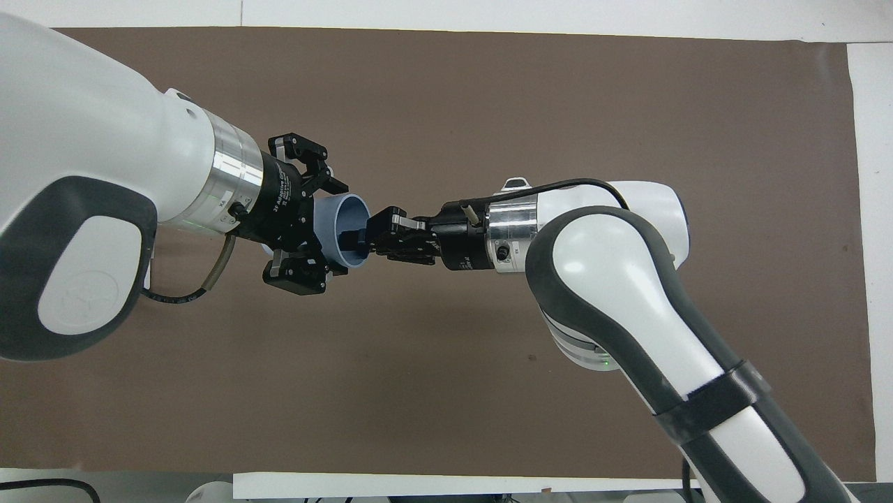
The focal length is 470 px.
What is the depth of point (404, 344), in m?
0.838
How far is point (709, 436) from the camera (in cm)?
28.2
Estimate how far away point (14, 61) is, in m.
0.220
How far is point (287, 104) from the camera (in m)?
0.877
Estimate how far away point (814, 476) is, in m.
0.268
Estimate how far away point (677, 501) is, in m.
0.864
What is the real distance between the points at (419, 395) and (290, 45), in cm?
67.9
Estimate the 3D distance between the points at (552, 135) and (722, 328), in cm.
45.9
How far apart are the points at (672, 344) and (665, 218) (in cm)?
15.2
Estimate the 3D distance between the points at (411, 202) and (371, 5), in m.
0.382
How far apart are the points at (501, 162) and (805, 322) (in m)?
0.610
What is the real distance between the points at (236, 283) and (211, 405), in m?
0.212
